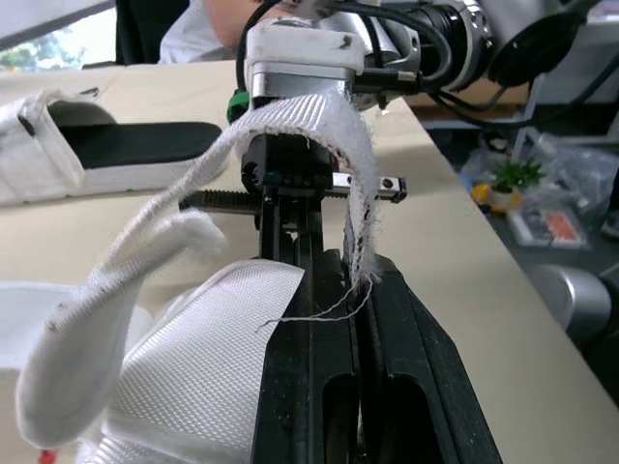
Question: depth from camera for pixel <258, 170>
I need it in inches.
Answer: 7.5 in

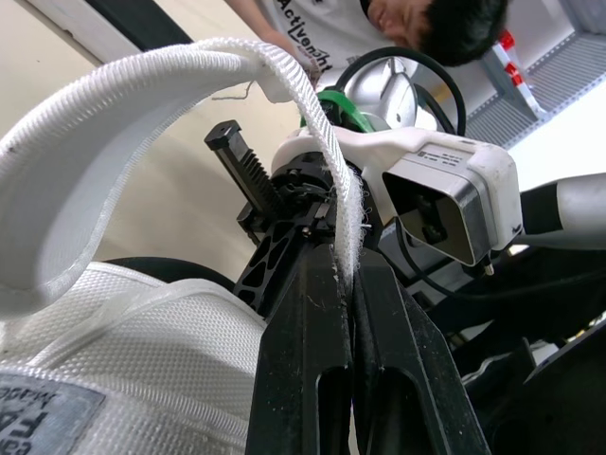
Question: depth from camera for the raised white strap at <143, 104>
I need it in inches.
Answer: 2.7 in

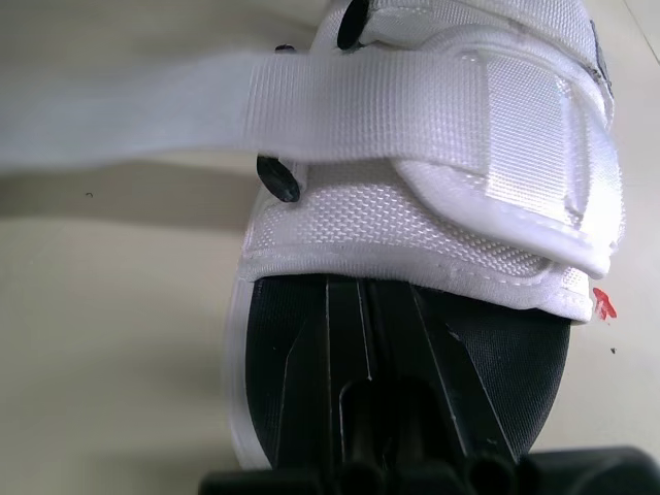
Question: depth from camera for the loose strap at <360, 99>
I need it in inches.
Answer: 2.9 in

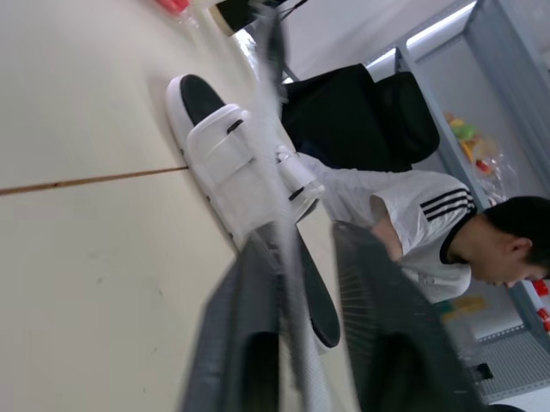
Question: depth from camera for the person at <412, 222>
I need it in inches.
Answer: 34.0 in

